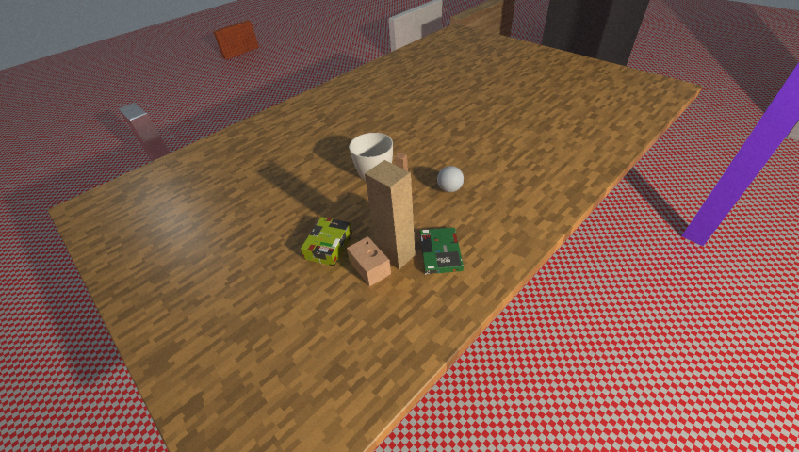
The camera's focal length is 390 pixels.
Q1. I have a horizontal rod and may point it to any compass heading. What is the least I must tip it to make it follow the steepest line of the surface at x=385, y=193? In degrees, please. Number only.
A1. 90

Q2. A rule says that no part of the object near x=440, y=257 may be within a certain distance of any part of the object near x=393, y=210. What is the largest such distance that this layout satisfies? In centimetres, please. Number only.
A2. 1.4

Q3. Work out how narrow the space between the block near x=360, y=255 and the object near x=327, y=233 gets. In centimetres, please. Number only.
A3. 2.4

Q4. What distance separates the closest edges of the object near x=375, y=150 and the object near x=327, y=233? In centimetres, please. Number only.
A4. 15.3

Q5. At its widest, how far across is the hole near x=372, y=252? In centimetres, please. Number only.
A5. 1.8

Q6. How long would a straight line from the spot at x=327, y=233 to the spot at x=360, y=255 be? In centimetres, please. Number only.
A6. 9.5

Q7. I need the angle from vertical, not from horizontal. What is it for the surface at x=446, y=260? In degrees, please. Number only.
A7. 90

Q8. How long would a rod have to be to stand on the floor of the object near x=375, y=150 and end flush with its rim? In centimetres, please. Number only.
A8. 7.5

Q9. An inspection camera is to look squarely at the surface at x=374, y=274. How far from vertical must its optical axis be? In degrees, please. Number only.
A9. 89

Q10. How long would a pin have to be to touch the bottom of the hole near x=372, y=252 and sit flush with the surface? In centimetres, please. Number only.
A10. 0.5

